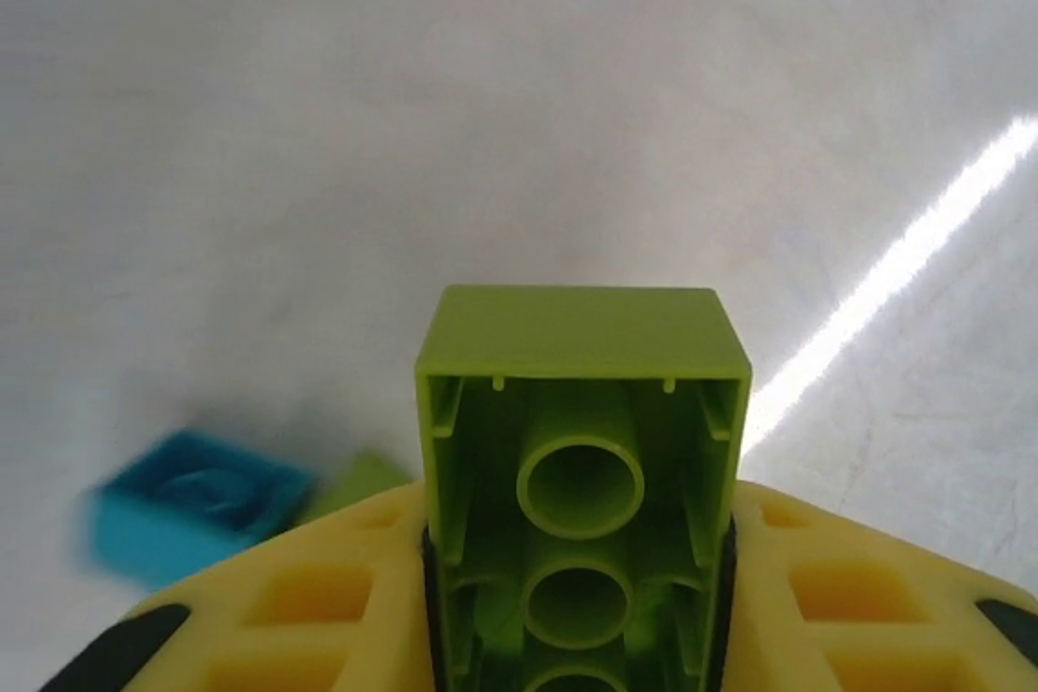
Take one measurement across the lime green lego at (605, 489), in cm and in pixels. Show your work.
Actual size ≈ 3.0 cm
Edge pixels: (429, 489), (732, 489)
Size in the image = 732 - 429 = 303 px
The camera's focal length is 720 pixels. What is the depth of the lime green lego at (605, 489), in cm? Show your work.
Distance = focal length × actual size / size in the image = 720 × 3.0 / 303 = 7.1 cm
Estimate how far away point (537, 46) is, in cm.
15.0
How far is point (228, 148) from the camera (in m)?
0.152
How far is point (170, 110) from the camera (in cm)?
15.1
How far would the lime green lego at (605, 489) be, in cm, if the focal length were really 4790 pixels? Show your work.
Distance = focal length × actual size / size in the image = 4790 × 3.0 / 303 = 47.4 cm
